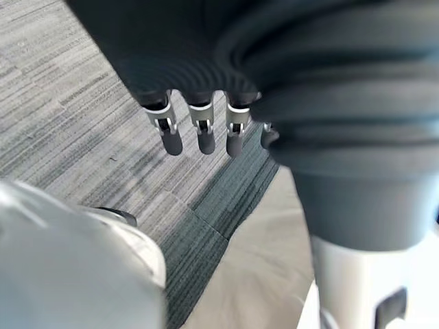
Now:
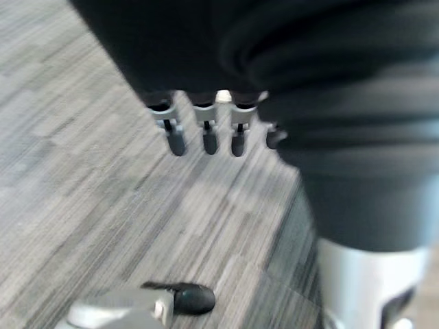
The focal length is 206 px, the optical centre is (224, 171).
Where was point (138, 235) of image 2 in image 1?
[61, 150]
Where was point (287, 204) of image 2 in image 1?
[228, 156]
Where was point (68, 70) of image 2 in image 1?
out of view
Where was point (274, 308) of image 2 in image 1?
[194, 243]
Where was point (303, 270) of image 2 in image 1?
[229, 215]
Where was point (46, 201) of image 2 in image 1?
out of view
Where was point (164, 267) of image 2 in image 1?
[85, 189]
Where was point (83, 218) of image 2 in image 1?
out of view
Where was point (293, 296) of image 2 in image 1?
[214, 235]
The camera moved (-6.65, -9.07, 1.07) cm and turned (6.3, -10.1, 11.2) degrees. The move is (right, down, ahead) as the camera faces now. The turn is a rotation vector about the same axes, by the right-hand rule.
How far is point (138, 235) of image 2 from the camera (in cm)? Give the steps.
Match in image 1: (61, 150)
Lens distortion: small
Without the rotation = (61, 150) rotated by (-6.3, 10.1, -11.2) degrees = (114, 199)
Parallax in y = 199 - 235 = -36 px
Pixels from centre = 199 - 171 = 28 px
Depth = (focal length * move down - pixels from centre * move ahead) / parallax = (206 * (-9.07) - 28 * 1.07) / (-36) = (-1868.42 - 29.96) / (-36) = -1898.38 / (-36) = 52.7 cm
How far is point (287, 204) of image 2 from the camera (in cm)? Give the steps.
Match in image 1: (228, 156)
Lens distortion: small
Without the rotation = (228, 156) rotated by (-6.3, 10.1, -11.2) degrees = (264, 174)
Parallax in y = 174 - 204 = -30 px
Pixels from centre = 174 - 171 = 3 px
Depth = (focal length * move down - pixels from centre * move ahead) / parallax = (206 * (-9.07) - 3 * 1.07) / (-30) = (-1868.42 - 3.21) / (-30) = -1871.63 / (-30) = 62.4 cm
